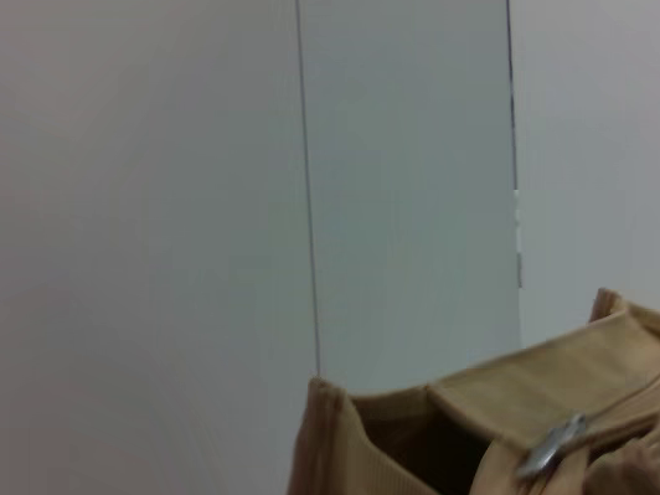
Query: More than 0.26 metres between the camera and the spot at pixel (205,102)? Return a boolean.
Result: true
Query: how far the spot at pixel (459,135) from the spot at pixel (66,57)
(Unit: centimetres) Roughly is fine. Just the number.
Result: 45
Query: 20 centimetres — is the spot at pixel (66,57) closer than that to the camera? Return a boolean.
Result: false
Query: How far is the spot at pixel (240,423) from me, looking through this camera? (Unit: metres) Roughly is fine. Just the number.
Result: 0.55
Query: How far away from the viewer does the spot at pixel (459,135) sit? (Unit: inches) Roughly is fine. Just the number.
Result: 31
